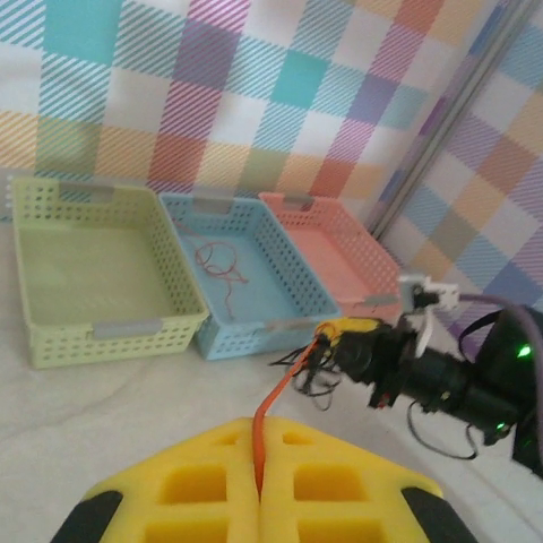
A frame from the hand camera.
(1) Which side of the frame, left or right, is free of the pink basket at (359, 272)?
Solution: left
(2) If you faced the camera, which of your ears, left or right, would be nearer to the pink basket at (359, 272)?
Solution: left
